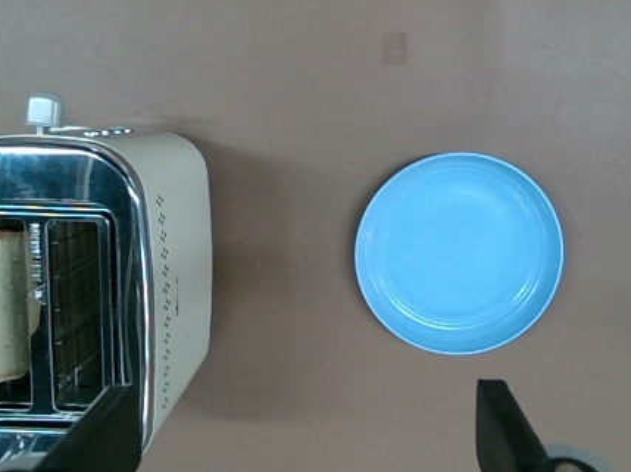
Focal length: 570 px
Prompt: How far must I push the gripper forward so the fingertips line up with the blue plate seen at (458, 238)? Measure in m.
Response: Moving straight along its axis, the tool tip reaches the level of the blue plate seen at (458, 238) after 0.395 meters.

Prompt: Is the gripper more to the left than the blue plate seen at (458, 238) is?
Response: yes

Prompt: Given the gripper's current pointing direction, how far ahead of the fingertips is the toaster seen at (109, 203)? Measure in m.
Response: The gripper's remaining advance to be level with the toaster seen at (109, 203) is 0.220 meters.

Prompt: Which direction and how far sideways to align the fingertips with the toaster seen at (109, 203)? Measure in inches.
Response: The lateral move that lines the hand up with the toaster seen at (109, 203) is 5.9 inches to the left.

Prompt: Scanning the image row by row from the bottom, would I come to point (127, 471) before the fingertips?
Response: Yes.

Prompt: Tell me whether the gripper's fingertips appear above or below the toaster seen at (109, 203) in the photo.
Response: In the photo, the gripper's fingertips are below the toaster seen at (109, 203).

